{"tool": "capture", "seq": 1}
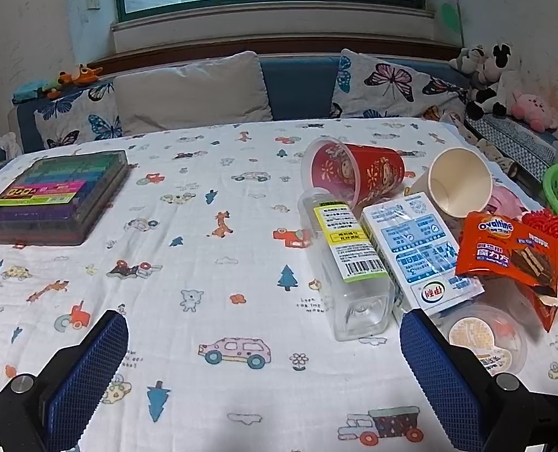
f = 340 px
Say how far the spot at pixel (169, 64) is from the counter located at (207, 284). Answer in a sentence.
I get 153.6 cm.
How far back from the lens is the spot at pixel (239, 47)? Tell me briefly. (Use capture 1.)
Around 148.7 cm.
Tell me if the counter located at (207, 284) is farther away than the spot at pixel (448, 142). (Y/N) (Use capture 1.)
N
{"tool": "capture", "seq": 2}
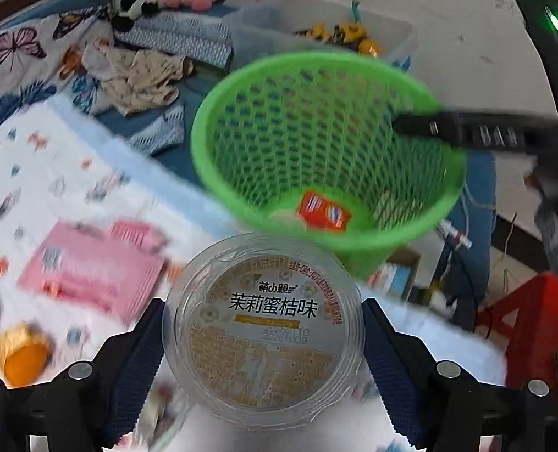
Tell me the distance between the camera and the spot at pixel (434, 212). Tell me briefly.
Depth: 25.4 cm.
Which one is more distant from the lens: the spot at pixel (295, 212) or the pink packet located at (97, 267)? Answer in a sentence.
The spot at pixel (295, 212) is farther.
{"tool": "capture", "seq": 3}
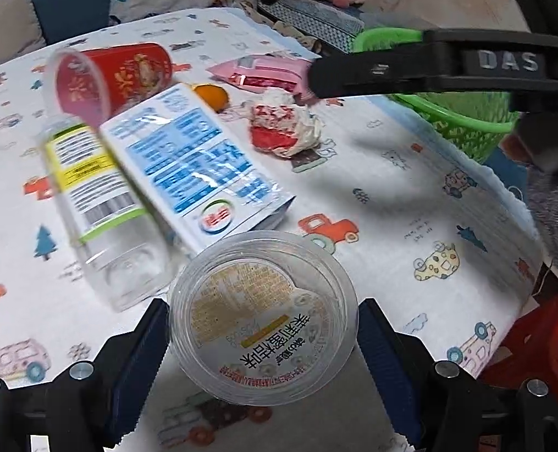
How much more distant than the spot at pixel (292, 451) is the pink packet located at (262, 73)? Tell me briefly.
About 18.8 cm further away.
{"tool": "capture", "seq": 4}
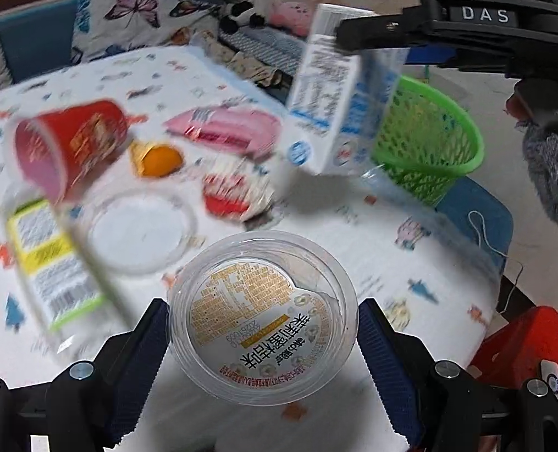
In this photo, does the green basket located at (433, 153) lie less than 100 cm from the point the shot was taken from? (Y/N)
Y
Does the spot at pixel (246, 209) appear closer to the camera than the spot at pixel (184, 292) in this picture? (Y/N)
N
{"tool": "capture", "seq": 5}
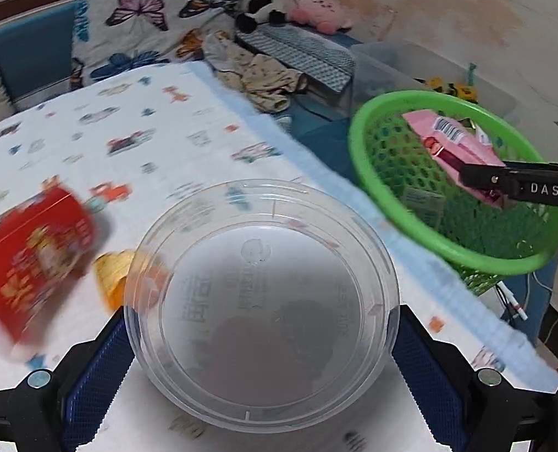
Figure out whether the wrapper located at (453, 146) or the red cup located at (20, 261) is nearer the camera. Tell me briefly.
Closer: the red cup
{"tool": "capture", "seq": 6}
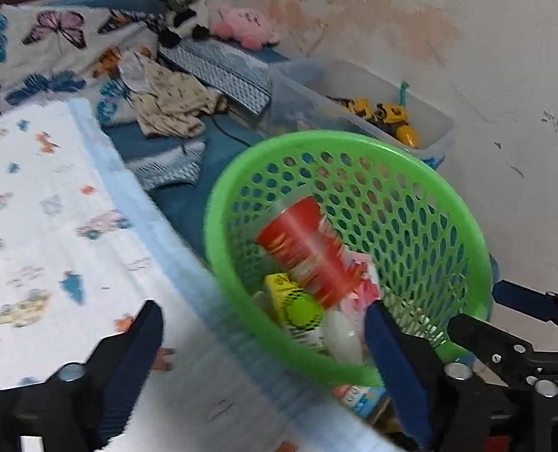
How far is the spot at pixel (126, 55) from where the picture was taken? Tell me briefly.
Maybe 91.0 cm.
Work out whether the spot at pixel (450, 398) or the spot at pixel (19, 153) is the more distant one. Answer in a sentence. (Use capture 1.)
It would be the spot at pixel (19, 153).
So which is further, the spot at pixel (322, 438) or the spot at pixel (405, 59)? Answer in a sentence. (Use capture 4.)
The spot at pixel (405, 59) lies farther out.
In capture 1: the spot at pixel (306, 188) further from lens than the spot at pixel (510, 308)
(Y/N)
Y
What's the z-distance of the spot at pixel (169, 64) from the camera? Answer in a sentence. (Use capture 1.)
The spot at pixel (169, 64) sits about 148.5 cm away.
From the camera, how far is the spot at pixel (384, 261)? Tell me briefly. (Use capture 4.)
About 28.4 cm from the camera.
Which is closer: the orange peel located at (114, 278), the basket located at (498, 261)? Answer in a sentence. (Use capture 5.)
The orange peel is nearer.
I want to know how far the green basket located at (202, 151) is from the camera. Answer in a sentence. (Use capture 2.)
It's roughly 29.3 cm from the lens.
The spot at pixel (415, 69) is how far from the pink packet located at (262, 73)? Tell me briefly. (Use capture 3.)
approx 26.0 cm
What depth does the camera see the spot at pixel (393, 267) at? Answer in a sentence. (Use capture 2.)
The depth is 53.7 cm.
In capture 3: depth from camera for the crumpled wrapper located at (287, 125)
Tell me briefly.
Somewhere near 24.8 cm.
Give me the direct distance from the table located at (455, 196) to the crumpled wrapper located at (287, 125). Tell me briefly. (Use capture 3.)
16.3 cm or so.
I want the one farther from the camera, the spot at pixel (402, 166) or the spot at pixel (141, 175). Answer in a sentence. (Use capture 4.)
The farther one is the spot at pixel (402, 166).
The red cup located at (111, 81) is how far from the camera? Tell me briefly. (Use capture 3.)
23.1 cm or so.
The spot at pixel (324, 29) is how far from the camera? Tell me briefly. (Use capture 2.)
72.3 cm or so.
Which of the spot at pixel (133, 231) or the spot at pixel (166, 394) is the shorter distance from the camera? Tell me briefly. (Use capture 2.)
The spot at pixel (166, 394), I think.
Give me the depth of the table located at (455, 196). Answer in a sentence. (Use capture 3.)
It's about 27.6 cm away.
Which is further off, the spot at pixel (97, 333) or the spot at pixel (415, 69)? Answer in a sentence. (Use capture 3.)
The spot at pixel (97, 333) is the farther one.
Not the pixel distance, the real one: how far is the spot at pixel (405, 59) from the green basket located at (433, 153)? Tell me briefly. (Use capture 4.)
Around 38.9 cm.
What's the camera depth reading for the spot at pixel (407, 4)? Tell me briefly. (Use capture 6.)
About 71.4 cm.
